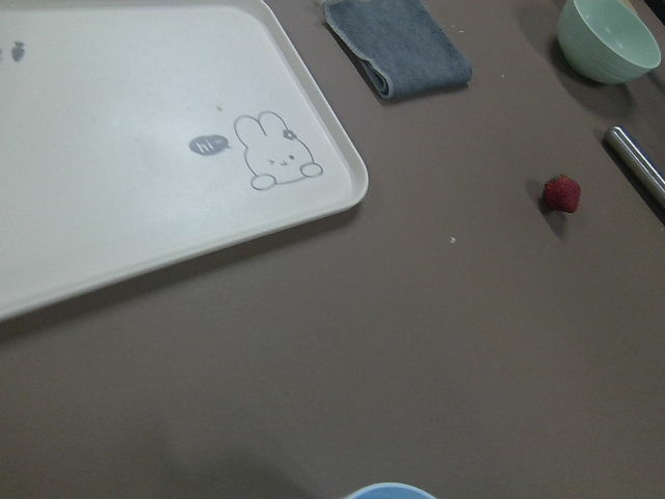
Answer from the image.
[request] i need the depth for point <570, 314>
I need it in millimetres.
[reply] Approx. 399 millimetres.
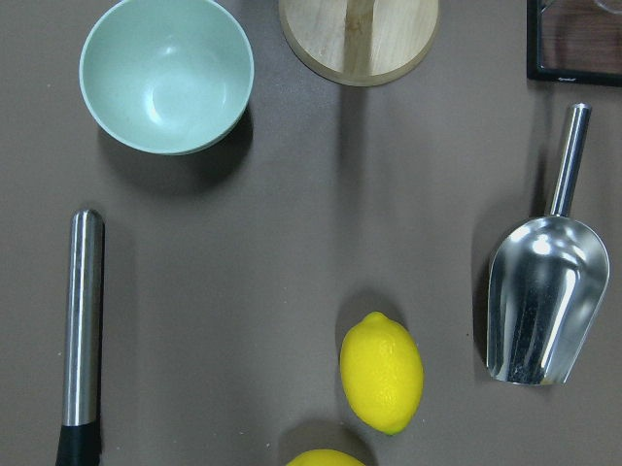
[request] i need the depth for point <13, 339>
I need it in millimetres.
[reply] Approx. 376 millimetres.
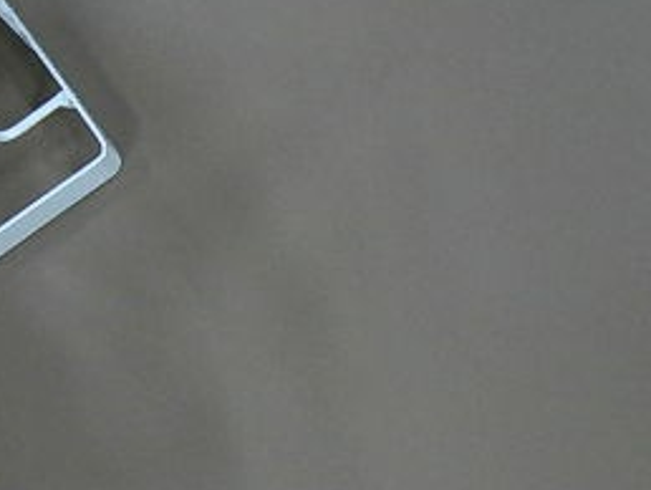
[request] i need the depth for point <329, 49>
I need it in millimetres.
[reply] Approx. 406 millimetres.
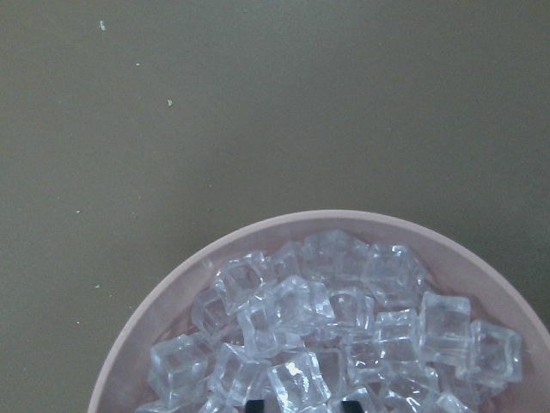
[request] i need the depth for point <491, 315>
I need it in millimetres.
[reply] Approx. 182 millimetres.
